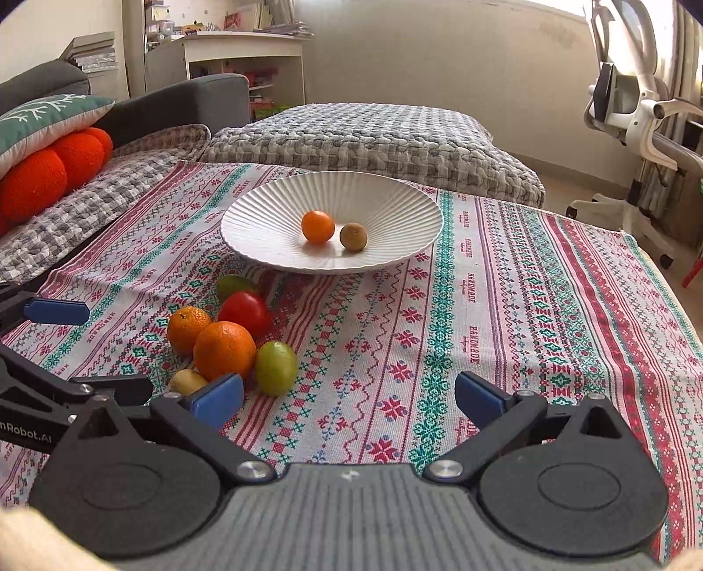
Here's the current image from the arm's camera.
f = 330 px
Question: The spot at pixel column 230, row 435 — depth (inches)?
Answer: ~6.6 in

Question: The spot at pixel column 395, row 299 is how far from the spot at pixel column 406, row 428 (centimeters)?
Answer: ~11.1 cm

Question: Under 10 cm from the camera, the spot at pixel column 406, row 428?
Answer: No

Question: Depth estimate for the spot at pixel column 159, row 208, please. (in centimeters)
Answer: ~39.5 cm

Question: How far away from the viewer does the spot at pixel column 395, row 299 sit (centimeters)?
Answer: ~25.6 cm

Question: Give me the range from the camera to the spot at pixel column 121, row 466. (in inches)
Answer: ~1.8 in

